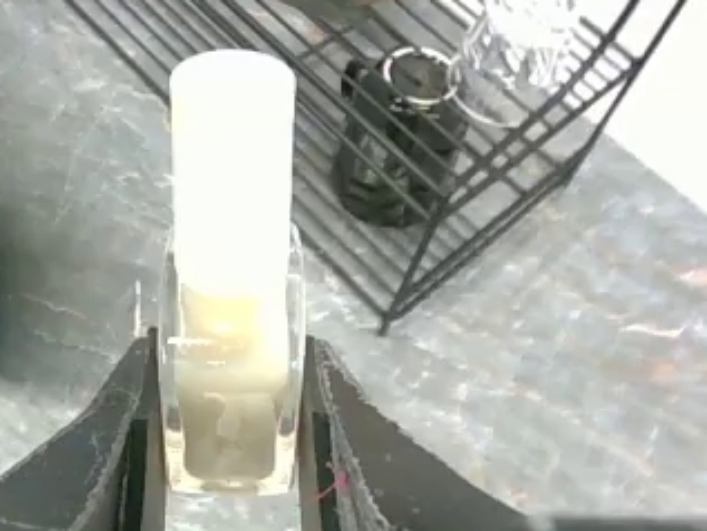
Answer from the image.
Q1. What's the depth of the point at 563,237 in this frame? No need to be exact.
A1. 67 centimetres

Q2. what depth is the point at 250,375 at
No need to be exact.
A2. 12 centimetres

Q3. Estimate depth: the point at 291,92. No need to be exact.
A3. 11 centimetres

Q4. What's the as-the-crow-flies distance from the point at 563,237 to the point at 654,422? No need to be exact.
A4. 15 centimetres

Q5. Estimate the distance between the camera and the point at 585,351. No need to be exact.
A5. 62 centimetres

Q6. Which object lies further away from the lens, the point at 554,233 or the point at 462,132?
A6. the point at 554,233

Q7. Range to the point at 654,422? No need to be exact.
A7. 60 centimetres

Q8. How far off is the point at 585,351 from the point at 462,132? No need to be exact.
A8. 18 centimetres

